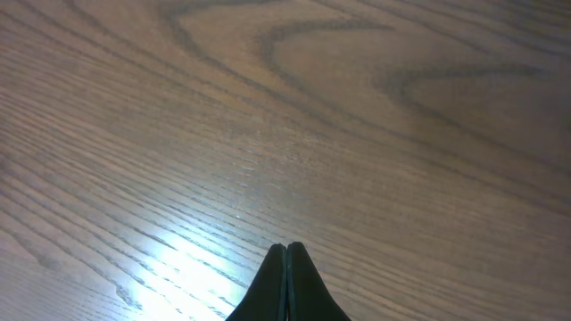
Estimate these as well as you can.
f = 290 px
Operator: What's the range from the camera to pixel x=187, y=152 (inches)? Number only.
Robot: 9.5
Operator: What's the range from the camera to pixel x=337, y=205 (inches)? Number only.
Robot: 8.9
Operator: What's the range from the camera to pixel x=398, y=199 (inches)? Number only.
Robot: 8.7
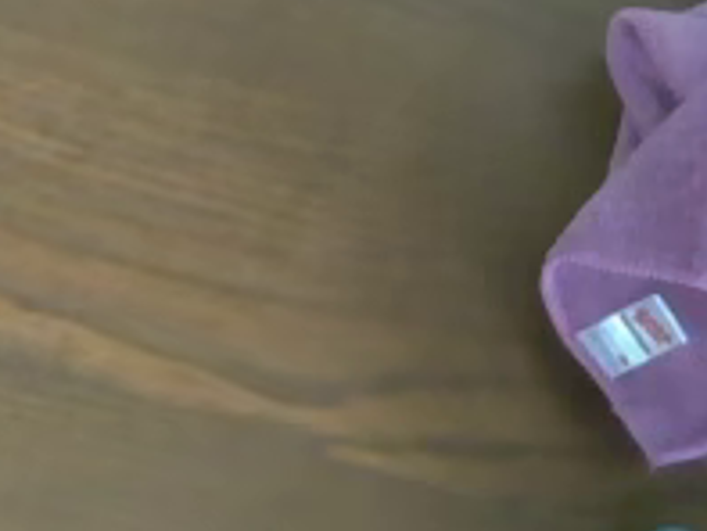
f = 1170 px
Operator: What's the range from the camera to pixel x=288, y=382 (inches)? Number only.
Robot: 17.1
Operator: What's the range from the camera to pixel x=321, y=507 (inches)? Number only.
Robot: 16.8
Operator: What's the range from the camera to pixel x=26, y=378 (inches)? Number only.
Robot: 15.8
